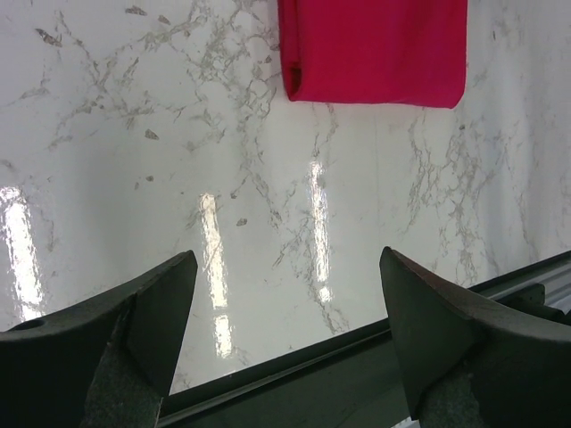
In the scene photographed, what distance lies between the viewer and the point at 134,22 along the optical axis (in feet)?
0.850

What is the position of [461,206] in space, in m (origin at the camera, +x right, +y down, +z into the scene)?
(0.237, -0.012, 0.480)

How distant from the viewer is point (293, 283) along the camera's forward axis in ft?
1.145

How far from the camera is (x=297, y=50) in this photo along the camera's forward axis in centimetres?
31.4

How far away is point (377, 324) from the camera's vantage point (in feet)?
1.359

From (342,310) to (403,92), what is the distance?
24.5 centimetres

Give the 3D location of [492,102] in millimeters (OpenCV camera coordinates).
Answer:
(294, -163, 501)

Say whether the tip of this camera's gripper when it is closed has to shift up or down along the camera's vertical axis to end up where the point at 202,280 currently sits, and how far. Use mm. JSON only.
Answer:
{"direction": "down", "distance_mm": 37}

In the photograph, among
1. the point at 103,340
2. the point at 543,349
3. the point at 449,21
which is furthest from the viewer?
the point at 449,21

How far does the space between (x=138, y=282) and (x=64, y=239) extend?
18.2 cm

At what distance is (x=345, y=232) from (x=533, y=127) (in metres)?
0.420

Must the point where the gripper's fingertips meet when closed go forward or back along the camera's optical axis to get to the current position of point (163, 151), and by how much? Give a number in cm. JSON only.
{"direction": "forward", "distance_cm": 12.7}

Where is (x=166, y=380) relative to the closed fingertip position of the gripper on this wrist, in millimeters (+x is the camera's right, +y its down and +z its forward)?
(-39, 35, -36)

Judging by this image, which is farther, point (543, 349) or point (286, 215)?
point (286, 215)

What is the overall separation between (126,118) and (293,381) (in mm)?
290

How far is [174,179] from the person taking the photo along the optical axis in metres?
0.283

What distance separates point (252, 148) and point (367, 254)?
0.180 metres

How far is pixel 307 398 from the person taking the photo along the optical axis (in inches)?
14.34

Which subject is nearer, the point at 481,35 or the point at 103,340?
the point at 103,340

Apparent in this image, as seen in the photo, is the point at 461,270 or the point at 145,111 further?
the point at 461,270

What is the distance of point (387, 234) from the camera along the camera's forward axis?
0.411 meters

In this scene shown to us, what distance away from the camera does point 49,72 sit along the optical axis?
235 millimetres

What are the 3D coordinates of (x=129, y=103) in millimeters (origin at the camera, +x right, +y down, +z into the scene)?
(-121, -84, 262)

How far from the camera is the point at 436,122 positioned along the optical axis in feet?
1.446

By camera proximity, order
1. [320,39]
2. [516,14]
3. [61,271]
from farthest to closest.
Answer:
[516,14], [320,39], [61,271]

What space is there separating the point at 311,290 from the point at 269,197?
108 millimetres

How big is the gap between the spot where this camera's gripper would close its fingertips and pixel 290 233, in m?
0.193
